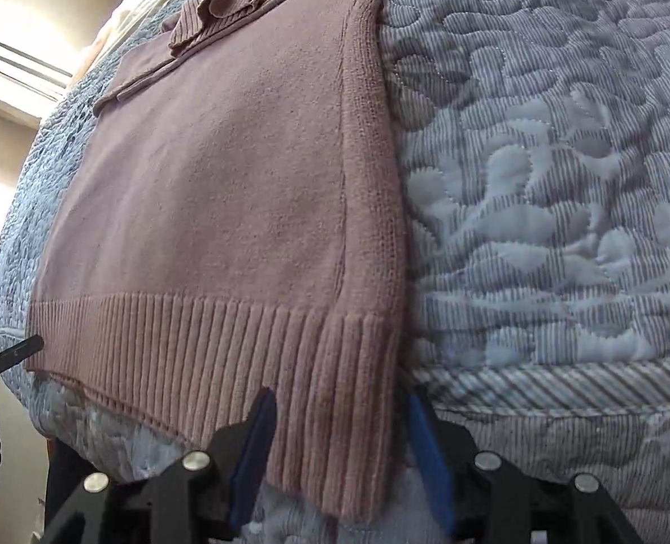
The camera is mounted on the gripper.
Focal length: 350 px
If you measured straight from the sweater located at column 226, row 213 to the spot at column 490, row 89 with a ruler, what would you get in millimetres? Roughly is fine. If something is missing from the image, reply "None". 142
